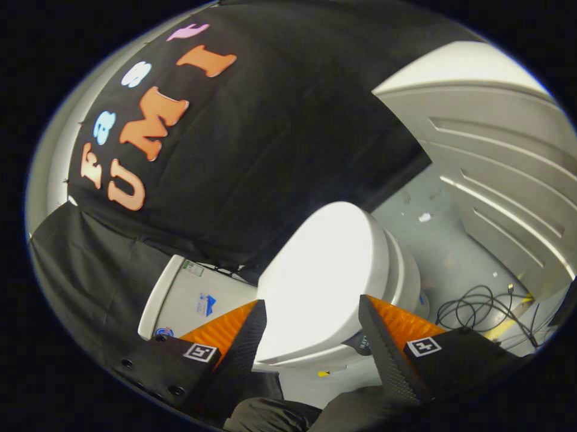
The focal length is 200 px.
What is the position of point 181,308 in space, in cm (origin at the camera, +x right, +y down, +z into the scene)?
(-32.2, 29.7, 45.0)

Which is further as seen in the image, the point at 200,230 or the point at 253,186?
the point at 200,230

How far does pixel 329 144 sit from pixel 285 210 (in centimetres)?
50.4

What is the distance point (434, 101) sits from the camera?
162 mm

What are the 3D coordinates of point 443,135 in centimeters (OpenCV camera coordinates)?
(24.9, -16.0, 22.2)

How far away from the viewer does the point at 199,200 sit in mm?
1101

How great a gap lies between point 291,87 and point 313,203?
0.748 metres

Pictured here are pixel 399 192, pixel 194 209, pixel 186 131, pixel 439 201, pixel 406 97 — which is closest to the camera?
pixel 406 97

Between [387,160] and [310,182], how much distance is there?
0.466 metres

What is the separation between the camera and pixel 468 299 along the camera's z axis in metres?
0.368

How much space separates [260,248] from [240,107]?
1063 millimetres

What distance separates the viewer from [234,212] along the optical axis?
117.2 centimetres

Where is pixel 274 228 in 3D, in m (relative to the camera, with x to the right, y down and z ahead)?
(-0.089, 0.091, 1.271)

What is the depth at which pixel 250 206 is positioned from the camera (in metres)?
1.149

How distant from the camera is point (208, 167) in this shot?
3.182 feet

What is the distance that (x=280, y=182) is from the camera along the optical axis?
1.051m

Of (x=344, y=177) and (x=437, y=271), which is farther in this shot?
(x=344, y=177)

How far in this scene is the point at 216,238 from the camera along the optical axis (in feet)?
4.319

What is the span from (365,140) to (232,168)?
71.2 cm

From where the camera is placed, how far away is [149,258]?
1.096 m

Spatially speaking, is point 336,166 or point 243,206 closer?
point 336,166

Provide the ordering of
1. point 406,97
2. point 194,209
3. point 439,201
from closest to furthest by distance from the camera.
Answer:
point 406,97
point 439,201
point 194,209

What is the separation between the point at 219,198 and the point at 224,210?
4.07 inches
